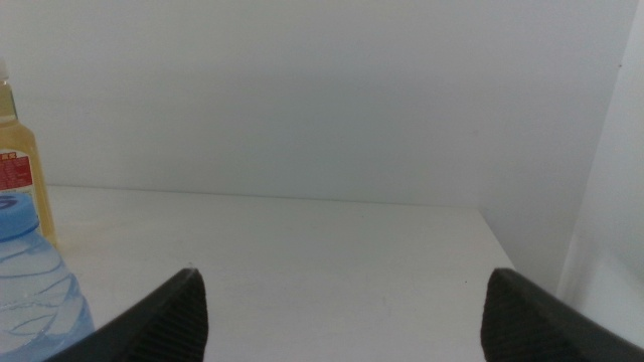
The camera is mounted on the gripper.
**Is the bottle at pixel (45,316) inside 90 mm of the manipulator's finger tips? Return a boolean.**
false

